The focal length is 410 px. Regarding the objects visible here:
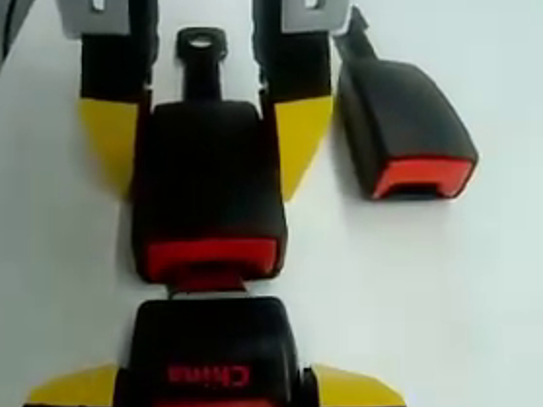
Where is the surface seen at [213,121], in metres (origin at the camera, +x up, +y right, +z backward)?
(0.031, -0.022, -0.153)

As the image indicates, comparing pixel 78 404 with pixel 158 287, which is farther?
pixel 158 287

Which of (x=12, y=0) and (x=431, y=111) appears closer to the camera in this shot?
(x=431, y=111)

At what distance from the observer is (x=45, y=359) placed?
0.122 meters

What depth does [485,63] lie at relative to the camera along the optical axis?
26.0cm

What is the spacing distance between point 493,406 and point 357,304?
0.075 metres

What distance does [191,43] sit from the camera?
0.666 feet

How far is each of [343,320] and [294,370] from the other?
0.039 meters

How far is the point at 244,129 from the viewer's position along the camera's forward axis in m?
0.153

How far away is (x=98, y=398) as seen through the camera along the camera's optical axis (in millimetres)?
81

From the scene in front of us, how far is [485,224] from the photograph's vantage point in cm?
18.4

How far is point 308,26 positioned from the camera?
0.122m

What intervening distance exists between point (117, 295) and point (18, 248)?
48 mm

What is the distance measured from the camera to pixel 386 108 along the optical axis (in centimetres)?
17.2

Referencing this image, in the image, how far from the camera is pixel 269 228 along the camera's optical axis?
131mm

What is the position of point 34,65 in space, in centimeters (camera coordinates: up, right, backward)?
(8.2, -13.6, -20.3)

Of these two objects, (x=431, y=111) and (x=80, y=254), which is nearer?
(x=80, y=254)

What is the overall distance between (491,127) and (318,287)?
0.518ft

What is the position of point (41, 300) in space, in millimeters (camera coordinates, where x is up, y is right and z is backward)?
(-37, -84, -133)

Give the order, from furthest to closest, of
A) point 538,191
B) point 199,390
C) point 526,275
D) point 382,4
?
point 382,4, point 538,191, point 526,275, point 199,390

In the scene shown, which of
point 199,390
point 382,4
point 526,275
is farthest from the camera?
point 382,4

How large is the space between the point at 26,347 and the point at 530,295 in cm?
21.6

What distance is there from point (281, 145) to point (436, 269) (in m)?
0.086
